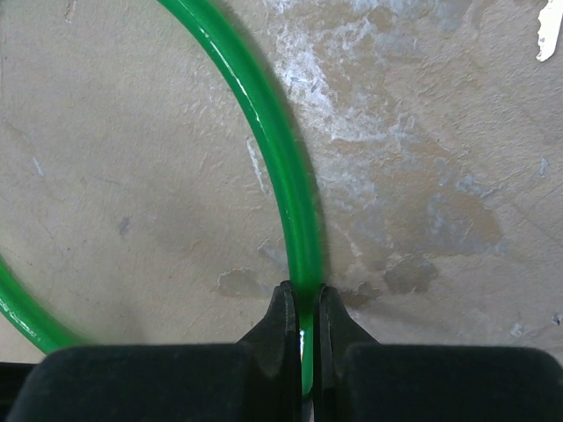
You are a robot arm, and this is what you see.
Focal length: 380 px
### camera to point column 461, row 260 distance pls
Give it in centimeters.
It's 13.2 centimeters away.

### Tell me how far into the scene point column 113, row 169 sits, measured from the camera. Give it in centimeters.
17.8 centimeters or so.

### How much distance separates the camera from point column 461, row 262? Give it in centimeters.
13.2 centimeters from the camera.

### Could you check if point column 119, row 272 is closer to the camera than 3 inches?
No

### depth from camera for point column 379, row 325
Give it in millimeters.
About 149 millimeters from the camera.

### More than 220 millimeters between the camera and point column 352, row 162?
No

